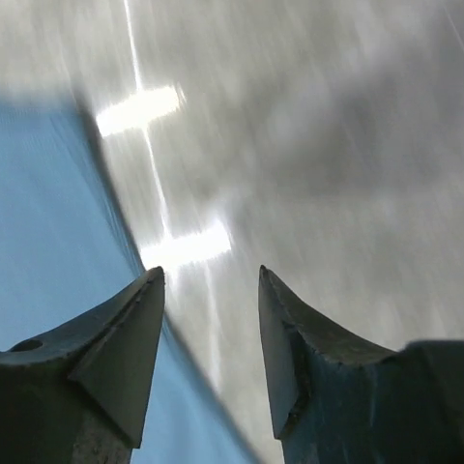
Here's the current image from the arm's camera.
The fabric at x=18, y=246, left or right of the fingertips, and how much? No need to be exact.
Left by 0.11 m.
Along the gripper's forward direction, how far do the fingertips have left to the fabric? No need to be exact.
Roughly 0.04 m.
